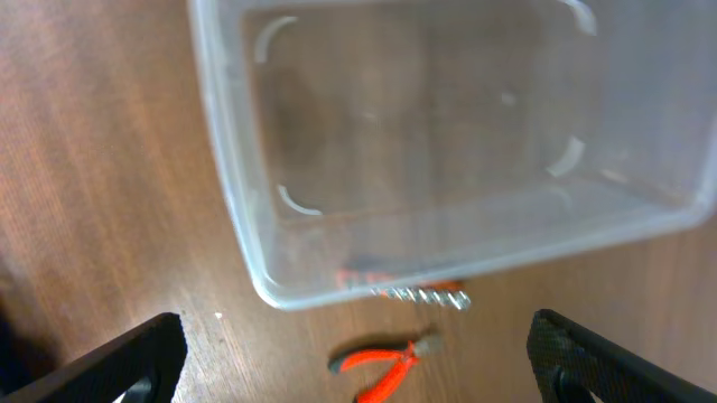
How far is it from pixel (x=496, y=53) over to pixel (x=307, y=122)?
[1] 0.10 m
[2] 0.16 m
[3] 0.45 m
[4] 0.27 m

[2] 0.16 m

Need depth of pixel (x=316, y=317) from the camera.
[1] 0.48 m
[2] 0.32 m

[2] 0.32 m

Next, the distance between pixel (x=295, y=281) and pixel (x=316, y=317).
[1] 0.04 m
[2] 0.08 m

[1] 0.04 m

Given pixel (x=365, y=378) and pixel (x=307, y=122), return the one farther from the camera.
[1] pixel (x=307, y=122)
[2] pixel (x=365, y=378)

[2] pixel (x=365, y=378)

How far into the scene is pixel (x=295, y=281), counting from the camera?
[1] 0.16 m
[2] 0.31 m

[2] 0.31 m

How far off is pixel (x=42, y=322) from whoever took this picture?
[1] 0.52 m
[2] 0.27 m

[2] 0.27 m

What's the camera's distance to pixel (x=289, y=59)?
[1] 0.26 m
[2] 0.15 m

[1] 0.26 m

